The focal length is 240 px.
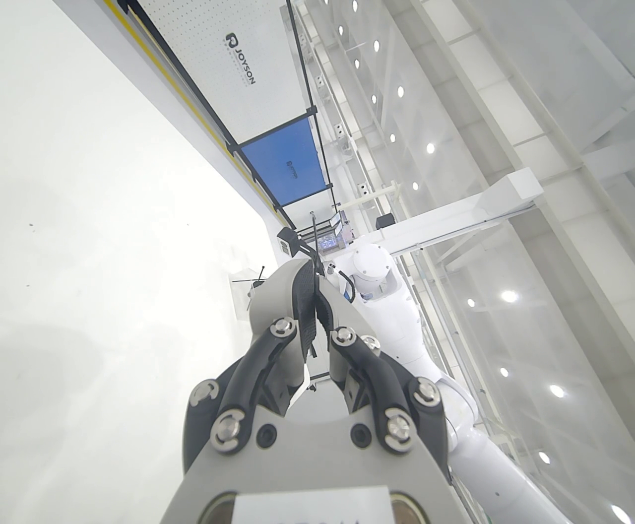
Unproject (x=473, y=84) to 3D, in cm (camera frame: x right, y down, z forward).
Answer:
(208.3, -253.7, 288.2)

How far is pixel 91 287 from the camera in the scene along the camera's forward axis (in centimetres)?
19.6

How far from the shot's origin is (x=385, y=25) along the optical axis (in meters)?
3.893

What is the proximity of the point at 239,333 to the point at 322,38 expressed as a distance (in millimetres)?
6794

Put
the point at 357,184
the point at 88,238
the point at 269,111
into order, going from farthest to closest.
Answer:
the point at 357,184, the point at 269,111, the point at 88,238

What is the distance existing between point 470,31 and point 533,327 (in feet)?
13.974

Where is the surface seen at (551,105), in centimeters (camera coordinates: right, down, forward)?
(268.2, -193.8, 241.3)

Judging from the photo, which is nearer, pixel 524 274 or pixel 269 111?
pixel 269 111

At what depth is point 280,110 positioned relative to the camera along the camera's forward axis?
2.126 meters

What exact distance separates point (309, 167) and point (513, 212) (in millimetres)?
2741

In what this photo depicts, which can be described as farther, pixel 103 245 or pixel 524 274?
pixel 524 274

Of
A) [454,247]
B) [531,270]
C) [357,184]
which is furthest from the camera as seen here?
[357,184]

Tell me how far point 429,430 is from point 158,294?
299mm

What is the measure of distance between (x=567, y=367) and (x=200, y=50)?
16.982 feet

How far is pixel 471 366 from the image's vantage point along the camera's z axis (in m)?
4.357

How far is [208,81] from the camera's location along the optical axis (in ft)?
6.048

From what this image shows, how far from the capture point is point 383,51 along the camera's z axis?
411.9 centimetres

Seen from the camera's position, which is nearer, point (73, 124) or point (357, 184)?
point (73, 124)

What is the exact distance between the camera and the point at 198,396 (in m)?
0.073

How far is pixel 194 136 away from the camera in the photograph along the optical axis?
1.787m

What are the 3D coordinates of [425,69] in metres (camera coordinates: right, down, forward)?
(1.814, -3.407, 3.613)

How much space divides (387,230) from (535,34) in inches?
103.68

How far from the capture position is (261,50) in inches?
67.80
